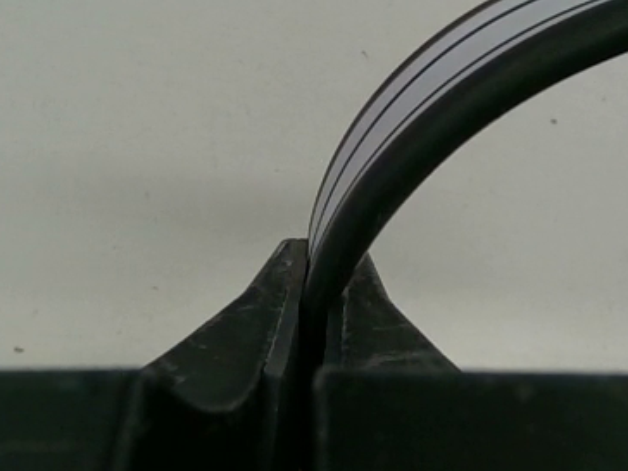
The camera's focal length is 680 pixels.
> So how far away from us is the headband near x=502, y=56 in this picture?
92 millimeters
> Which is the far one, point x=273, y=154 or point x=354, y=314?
point x=273, y=154
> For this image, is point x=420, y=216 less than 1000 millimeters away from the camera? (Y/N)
Y
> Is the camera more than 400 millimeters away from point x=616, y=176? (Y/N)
Y
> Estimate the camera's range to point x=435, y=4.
716 millimeters
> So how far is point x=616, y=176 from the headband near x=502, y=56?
639 millimeters
